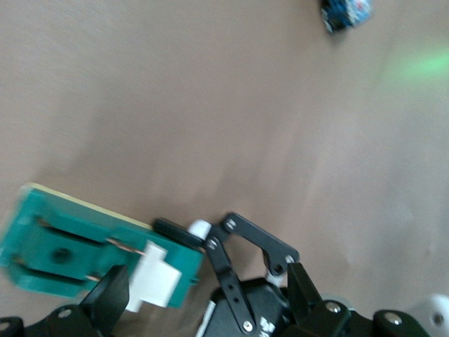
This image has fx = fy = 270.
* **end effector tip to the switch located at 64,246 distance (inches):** 3.1
